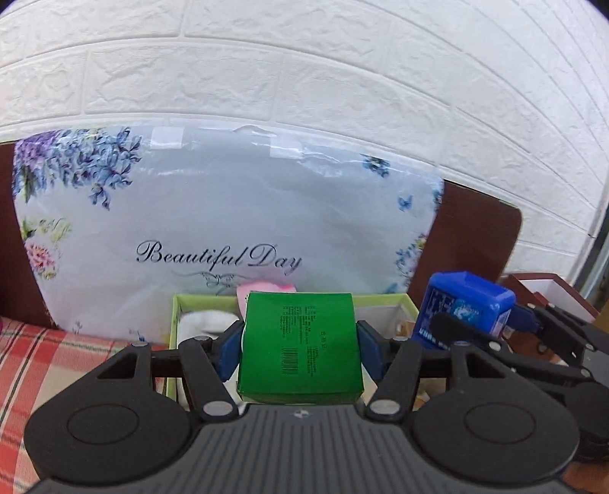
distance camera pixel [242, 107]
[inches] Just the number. 9.0
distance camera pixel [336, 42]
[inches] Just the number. 8.3
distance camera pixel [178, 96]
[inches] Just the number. 8.2
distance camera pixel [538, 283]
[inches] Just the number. 19.3
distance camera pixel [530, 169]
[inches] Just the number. 13.1
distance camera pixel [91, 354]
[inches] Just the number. 10.4
